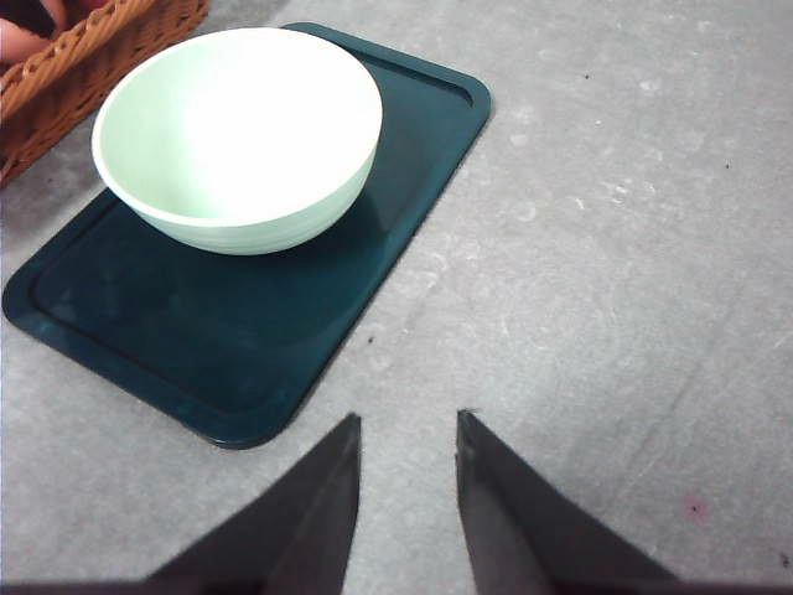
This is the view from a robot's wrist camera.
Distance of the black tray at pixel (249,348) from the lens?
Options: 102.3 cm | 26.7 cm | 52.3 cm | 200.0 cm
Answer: 26.7 cm
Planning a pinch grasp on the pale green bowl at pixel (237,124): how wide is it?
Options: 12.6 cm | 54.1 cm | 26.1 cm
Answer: 12.6 cm
